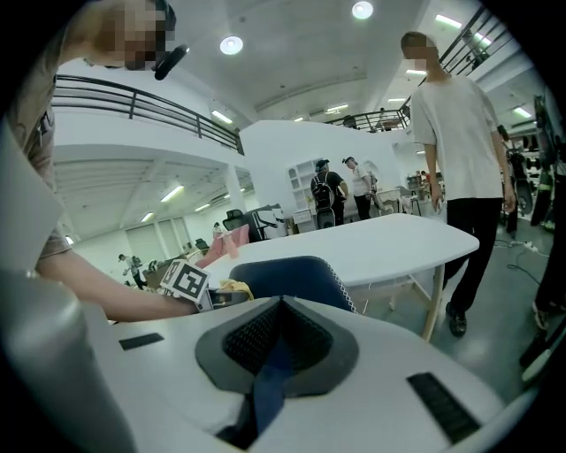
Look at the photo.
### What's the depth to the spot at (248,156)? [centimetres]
358.9

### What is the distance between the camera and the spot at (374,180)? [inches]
89.1

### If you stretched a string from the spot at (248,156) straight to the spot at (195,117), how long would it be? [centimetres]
176.2

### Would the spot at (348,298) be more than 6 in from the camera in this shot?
yes

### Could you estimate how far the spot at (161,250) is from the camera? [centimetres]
456.8

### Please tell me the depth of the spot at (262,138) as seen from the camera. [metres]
3.364

